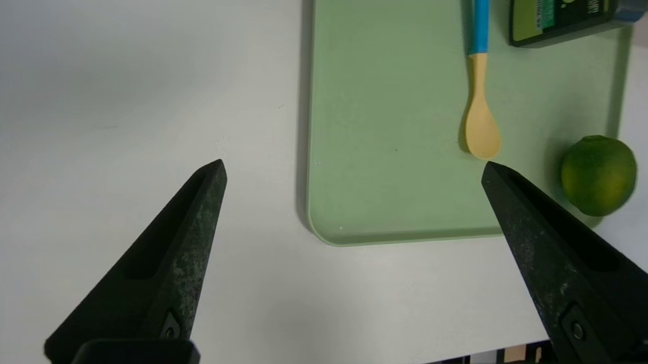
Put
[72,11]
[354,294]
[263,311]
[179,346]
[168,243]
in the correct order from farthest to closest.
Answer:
1. [354,294]
2. [263,311]
3. [72,11]
4. [168,243]
5. [179,346]

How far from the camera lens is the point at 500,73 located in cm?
35.1

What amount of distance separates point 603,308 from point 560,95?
1.300ft

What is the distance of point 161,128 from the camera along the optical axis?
262 mm

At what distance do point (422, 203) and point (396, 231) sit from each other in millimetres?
38

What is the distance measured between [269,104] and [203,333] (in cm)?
19.9

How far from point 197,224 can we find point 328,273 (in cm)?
24.0

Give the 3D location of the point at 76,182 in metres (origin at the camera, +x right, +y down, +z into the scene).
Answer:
(-0.178, 0.001, 0.248)

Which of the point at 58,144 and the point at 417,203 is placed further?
the point at 417,203

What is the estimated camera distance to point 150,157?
26.2 cm

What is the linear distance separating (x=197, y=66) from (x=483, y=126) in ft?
0.90

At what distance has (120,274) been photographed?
0.245 feet

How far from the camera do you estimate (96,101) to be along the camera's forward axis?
0.810 feet

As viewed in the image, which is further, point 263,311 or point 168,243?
point 263,311

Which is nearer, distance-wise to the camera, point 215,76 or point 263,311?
point 215,76

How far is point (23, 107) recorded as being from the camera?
234mm

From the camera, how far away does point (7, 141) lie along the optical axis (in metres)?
0.23

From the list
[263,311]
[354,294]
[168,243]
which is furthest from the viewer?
[354,294]

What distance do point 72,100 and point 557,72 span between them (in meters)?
0.46

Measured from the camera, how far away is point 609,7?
0.26 metres

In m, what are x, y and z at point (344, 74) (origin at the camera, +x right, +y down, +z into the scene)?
(0.018, -0.093, 0.299)

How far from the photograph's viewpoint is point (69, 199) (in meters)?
0.25

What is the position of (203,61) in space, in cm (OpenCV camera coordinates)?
(-9.3, -9.3, 26.6)
